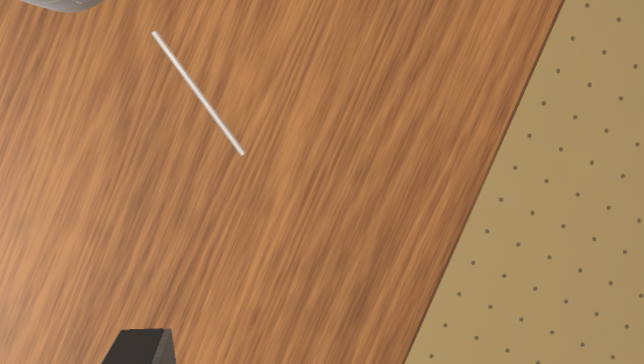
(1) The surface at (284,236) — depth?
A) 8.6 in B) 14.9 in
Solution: B
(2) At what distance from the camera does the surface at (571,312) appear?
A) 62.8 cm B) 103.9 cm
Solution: B
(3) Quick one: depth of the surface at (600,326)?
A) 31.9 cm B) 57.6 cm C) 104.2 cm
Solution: C
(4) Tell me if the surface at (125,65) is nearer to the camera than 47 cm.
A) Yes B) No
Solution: A
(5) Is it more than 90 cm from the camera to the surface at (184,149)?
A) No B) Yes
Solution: A
